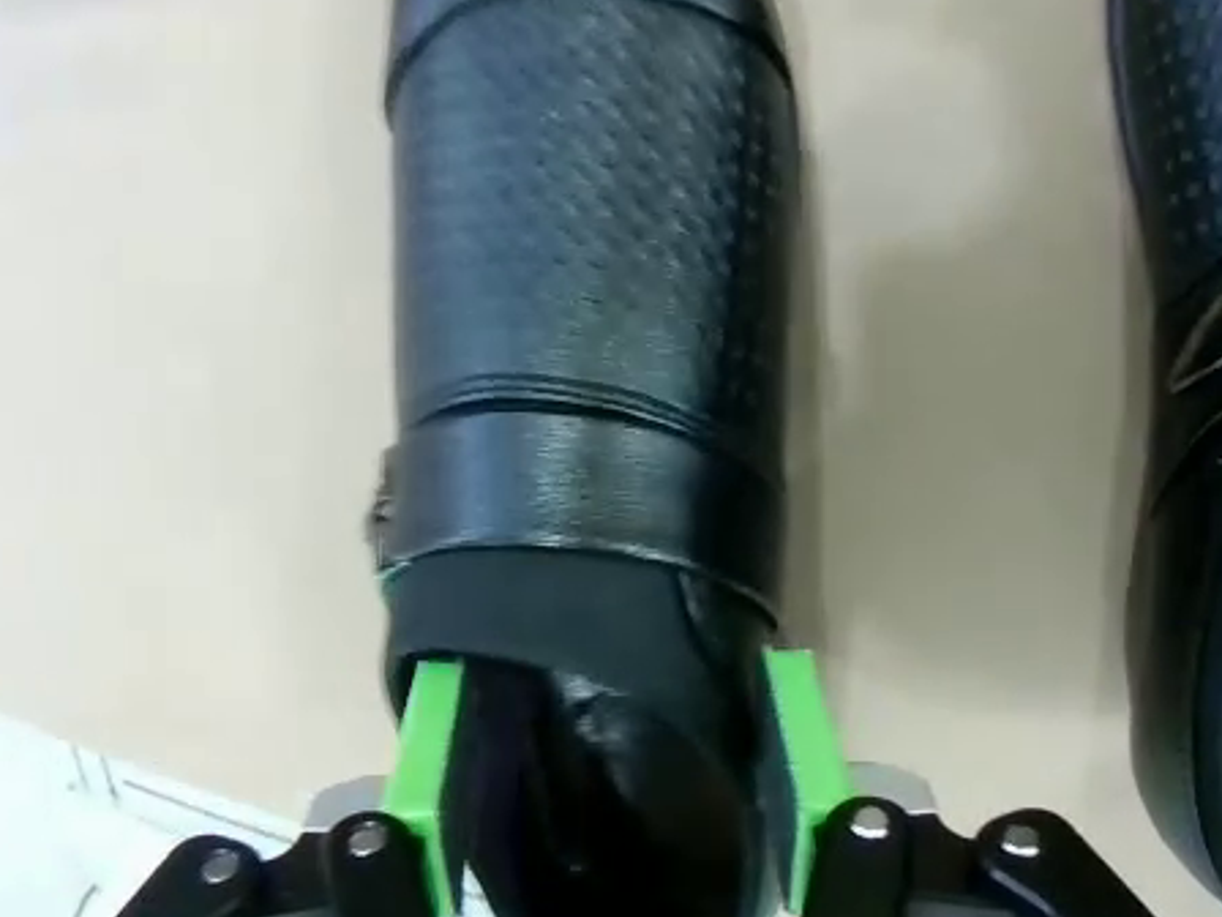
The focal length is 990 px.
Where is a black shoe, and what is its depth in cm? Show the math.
Location: (593, 113)
Opposite edges: (400, 394), (782, 396)
Span in the image = √((782 − 400)² + (396 − 394)²) = 382 px
Real span ≈ 6.7 cm
Depth = focal length × real span ÷ span in the image = 990 × 6.7 ÷ 382 = 17.4 cm
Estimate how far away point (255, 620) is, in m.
0.298
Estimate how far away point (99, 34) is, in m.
0.244
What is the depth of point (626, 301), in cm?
15.8
